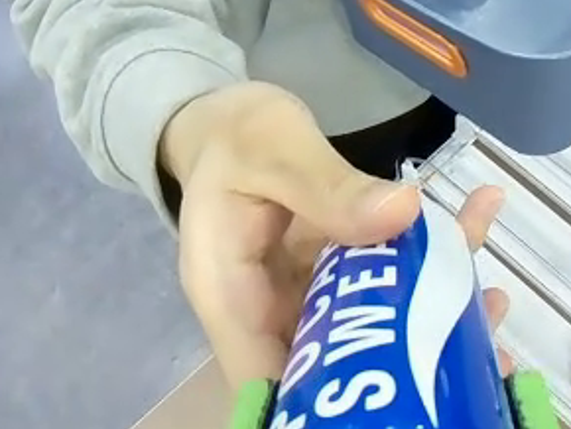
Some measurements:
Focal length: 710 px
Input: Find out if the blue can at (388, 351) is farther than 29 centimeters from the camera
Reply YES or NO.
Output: NO
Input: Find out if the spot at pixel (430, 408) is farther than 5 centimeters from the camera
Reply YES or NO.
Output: YES
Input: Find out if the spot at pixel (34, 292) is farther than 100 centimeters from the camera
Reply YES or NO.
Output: YES
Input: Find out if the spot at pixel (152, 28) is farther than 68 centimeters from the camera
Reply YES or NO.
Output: NO
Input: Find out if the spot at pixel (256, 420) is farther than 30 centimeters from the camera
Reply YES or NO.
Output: NO
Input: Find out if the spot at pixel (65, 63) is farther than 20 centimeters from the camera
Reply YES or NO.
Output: YES
